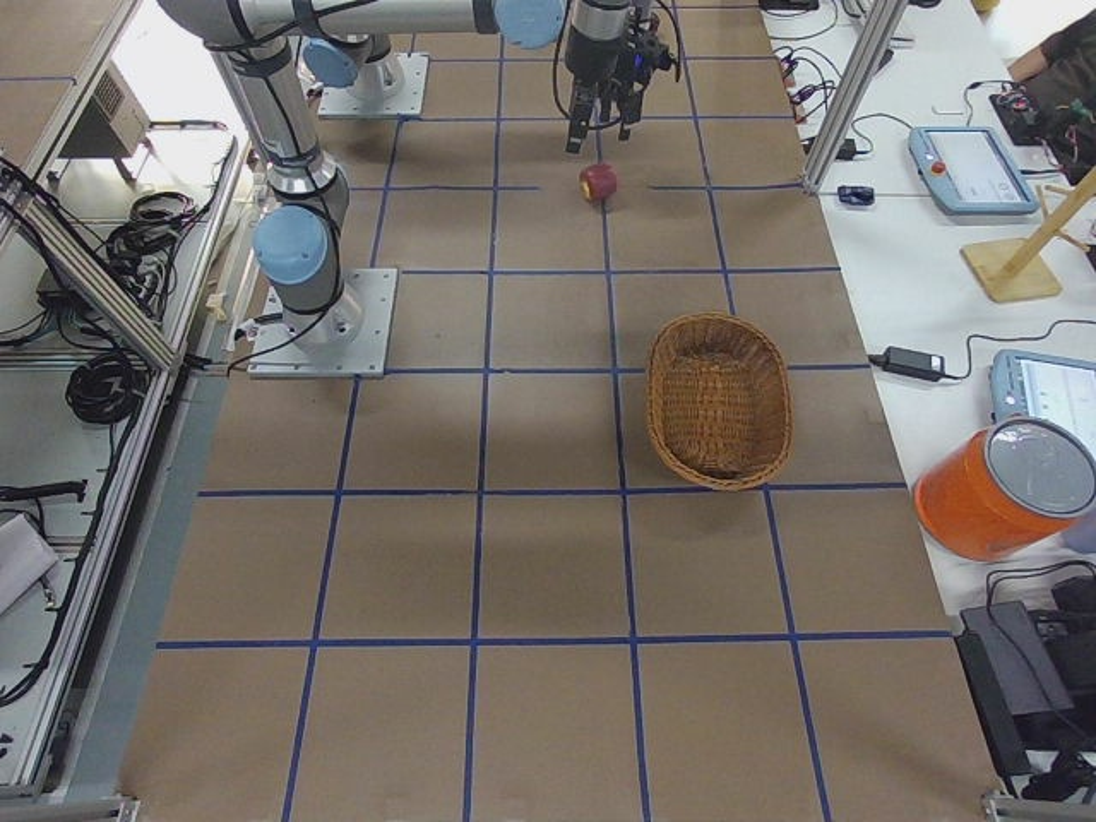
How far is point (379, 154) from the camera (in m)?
1.479
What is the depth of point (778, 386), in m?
1.094
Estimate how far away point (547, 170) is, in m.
1.453
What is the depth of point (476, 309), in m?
1.257
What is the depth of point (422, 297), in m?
1.271
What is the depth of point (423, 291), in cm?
127.7
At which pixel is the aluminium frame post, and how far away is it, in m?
(879, 36), 1.101 m
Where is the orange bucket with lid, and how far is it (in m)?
(1016, 487), 0.919 m
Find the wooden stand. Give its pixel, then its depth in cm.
(1016, 269), 136.6 cm
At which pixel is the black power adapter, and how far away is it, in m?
(893, 358), 1.263 m
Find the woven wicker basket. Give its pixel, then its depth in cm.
(720, 401), 112.6 cm
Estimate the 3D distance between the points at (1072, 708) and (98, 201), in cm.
300.6
